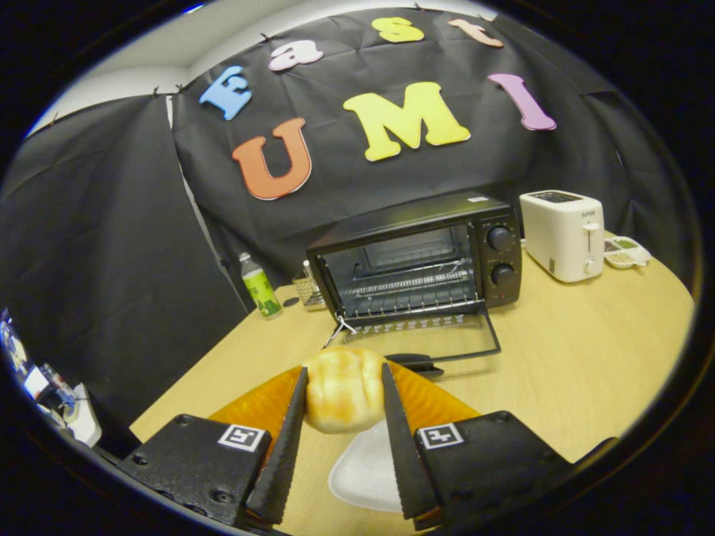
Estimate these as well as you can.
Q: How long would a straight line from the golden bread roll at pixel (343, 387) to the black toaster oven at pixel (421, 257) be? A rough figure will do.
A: ~0.51 meters
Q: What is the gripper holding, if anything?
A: The gripper is holding a golden-brown bread roll.
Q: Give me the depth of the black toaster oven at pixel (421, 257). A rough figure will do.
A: ~0.58 meters
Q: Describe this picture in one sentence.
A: A gripper works at a table with an open black toaster oven, a white toaster and a bottle, in front of black sheets decorated with colourful letters.
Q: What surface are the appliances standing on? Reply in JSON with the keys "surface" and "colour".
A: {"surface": "table", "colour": "light wood"}
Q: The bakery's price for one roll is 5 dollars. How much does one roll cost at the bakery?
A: One roll costs 5 dollars.
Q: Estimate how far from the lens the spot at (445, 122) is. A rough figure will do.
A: ~0.59 meters
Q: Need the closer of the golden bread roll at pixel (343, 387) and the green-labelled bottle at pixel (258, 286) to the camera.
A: the golden bread roll
